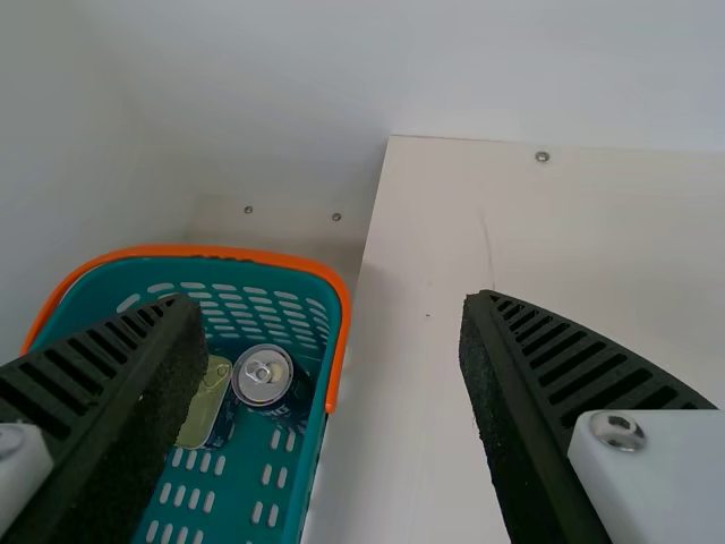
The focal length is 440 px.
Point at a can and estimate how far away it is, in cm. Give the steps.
Position in the image: (270, 384)
Endpoints: (261, 414), (289, 356)
Apparent size = √((289 − 261)² + (414 − 356)²) = 64 px
True size ≈ 5.4 cm
Depth = focal length × true size / apparent size = 440 × 5.4 / 64 = 37.1 cm
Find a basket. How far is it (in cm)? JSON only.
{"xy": [242, 493], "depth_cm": 47.7}
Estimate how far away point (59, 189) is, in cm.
47.0
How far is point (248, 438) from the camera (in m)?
0.504
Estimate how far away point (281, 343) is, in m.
0.526
